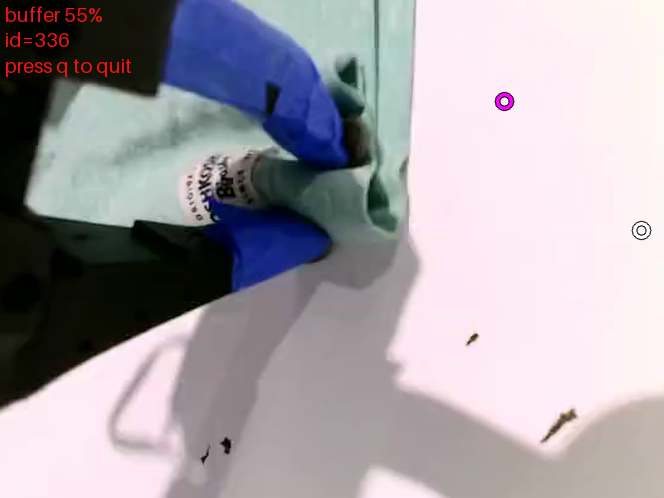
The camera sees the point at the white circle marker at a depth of 8.1 cm.
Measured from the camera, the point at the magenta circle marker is 9.7 cm away.
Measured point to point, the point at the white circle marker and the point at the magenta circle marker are 3.5 cm apart.
